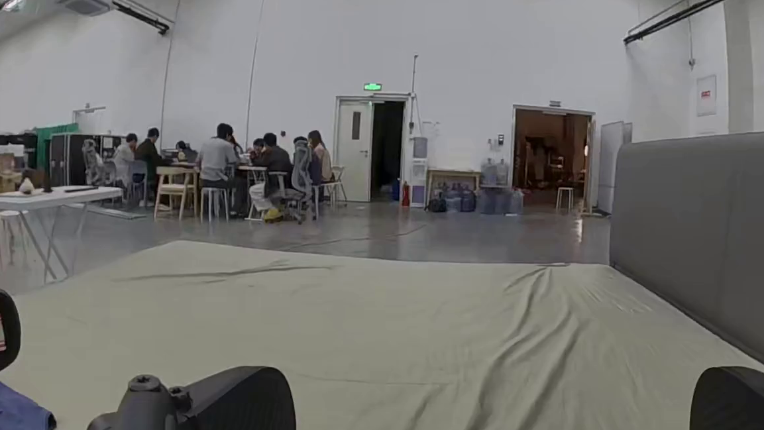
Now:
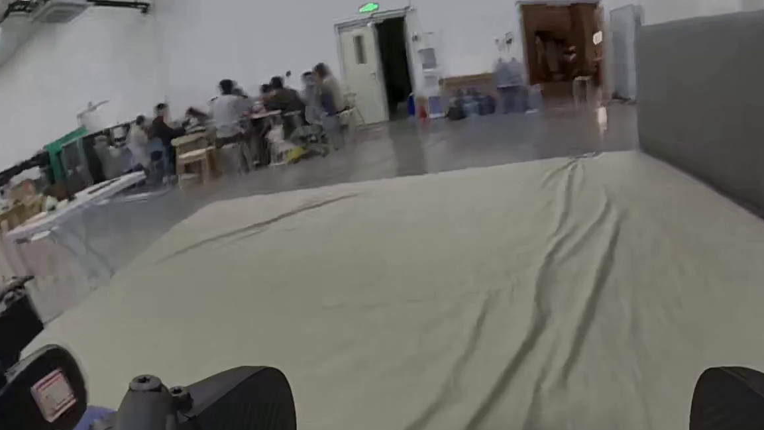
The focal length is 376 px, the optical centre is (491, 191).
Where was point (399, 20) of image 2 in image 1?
[399, 105]
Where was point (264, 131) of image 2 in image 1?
[246, 184]
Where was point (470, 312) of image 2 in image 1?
[412, 401]
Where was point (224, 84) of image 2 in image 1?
[221, 128]
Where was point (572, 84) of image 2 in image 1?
[555, 193]
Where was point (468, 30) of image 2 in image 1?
[463, 126]
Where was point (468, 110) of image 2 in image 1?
[449, 204]
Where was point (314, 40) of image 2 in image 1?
[315, 107]
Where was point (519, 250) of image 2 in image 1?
[472, 348]
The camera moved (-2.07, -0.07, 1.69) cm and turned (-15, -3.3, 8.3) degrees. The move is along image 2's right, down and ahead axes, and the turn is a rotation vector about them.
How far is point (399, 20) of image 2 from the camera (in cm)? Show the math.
Same point in image 1: (399, 105)
Lens distortion: too large to triangulate
Estimated depth ~ 679.5 cm
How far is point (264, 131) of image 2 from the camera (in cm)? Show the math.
Same point in image 1: (246, 184)
Lens distortion: too large to triangulate
Estimated depth ~ 451.9 cm
